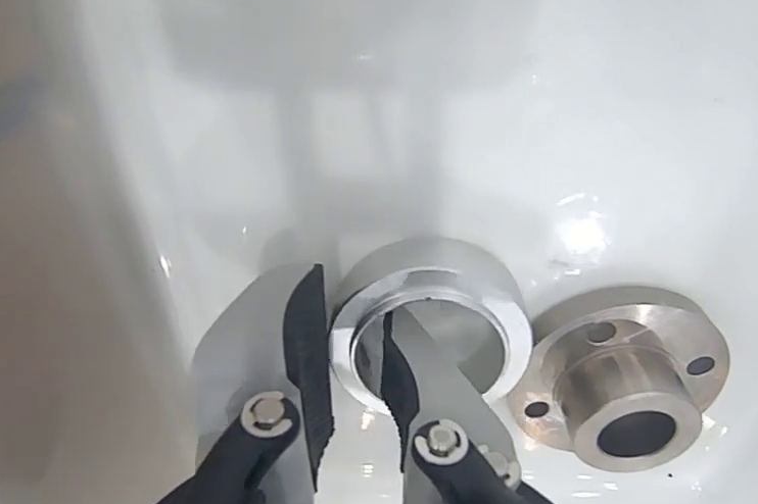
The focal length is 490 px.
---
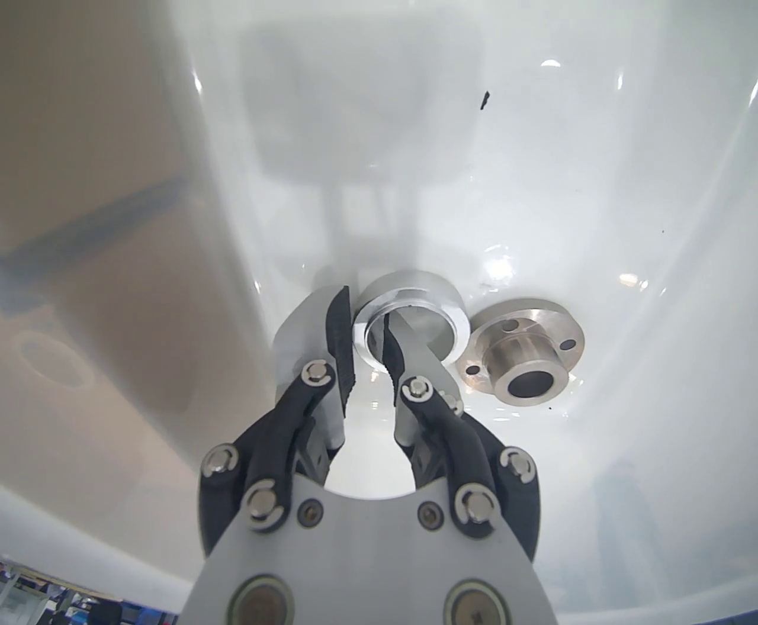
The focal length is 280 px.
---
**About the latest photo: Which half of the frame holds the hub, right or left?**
Right.

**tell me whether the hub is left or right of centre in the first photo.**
Right.

